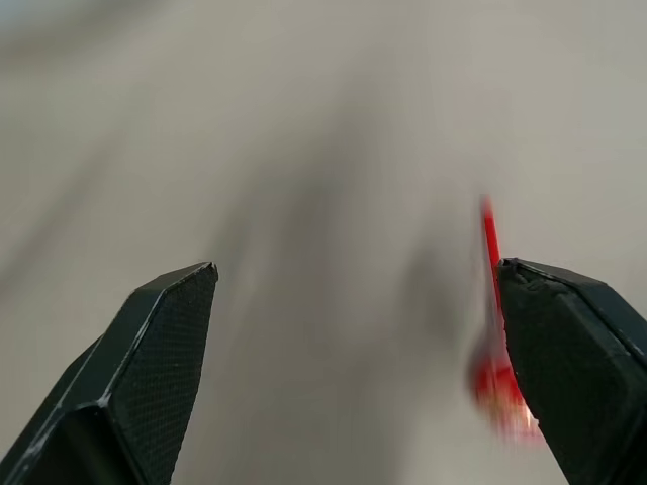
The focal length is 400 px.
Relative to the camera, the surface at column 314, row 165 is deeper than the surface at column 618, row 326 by 96 mm.
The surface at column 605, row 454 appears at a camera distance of 61 mm.
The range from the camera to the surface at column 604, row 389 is 61 mm.
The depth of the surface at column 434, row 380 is 126 mm.
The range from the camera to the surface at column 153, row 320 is 67 mm.
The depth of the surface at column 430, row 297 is 138 mm.
